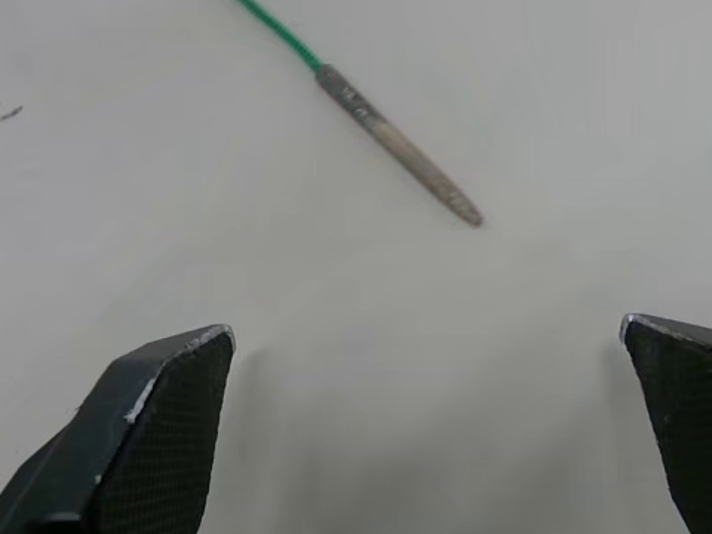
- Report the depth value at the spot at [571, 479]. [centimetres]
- around 9.2 centimeters
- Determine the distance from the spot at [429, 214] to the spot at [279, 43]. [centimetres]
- around 5.8 centimeters
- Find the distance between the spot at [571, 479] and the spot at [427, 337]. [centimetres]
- around 3.5 centimeters
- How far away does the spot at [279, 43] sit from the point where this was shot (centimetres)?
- around 14.2 centimeters
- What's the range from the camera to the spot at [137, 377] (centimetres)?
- around 7.0 centimeters
